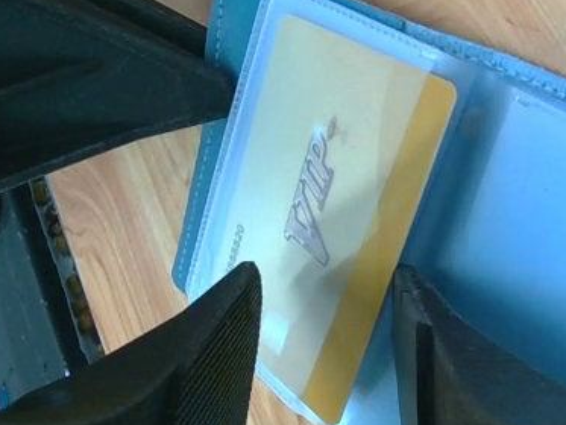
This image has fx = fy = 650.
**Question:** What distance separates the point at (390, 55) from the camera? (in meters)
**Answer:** 0.134 m.

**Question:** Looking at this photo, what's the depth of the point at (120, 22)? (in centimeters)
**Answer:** 16.6 cm.

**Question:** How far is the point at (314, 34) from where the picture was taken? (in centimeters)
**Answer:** 14.8 cm.

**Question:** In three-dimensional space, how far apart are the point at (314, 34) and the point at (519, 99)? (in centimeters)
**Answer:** 5.1 cm.

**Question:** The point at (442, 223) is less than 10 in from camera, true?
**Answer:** Yep.

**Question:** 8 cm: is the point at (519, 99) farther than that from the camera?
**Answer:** Yep.

